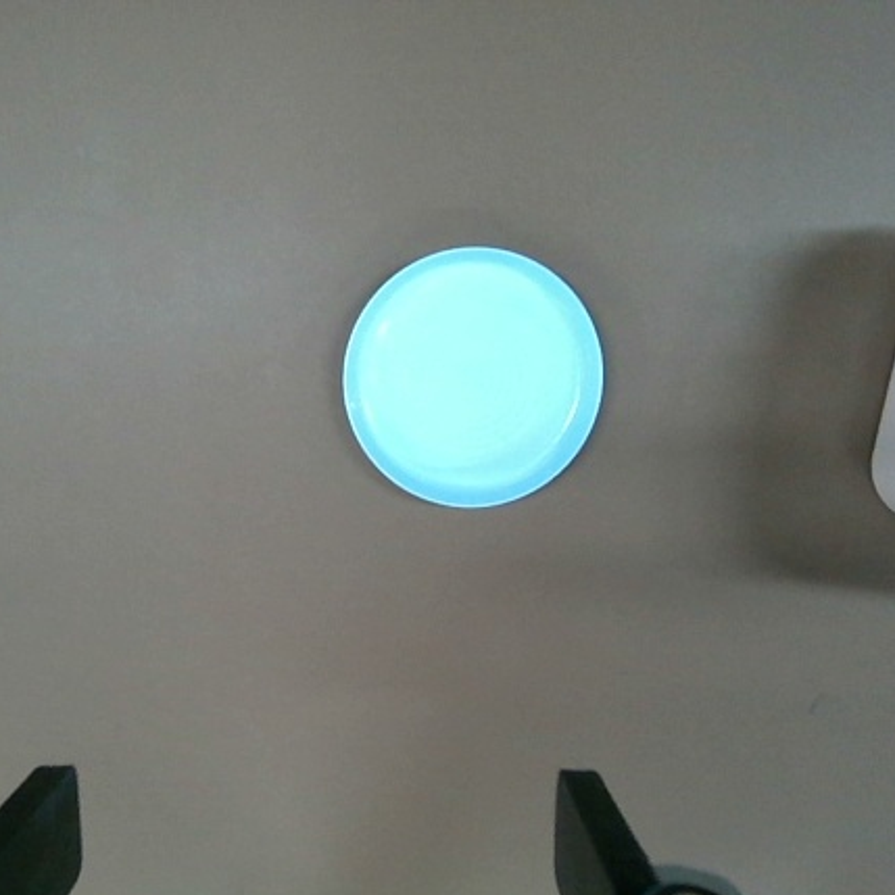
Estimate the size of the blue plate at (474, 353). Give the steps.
Physical span ≈ 18.5 cm
Edges: (343, 377), (601, 377)
Apparent span = 601 − 343 = 258 px
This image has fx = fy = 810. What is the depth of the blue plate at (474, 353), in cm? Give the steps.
Depth = focal length × physical span ÷ apparent span = 810 × 18.5 ÷ 258 = 58.1 cm
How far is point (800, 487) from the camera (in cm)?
59.7
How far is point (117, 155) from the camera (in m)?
0.585
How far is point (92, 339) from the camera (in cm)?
61.3
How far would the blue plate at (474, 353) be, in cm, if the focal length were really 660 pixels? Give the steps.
Depth = focal length × physical span ÷ apparent span = 660 × 18.5 ÷ 258 = 47.3 cm
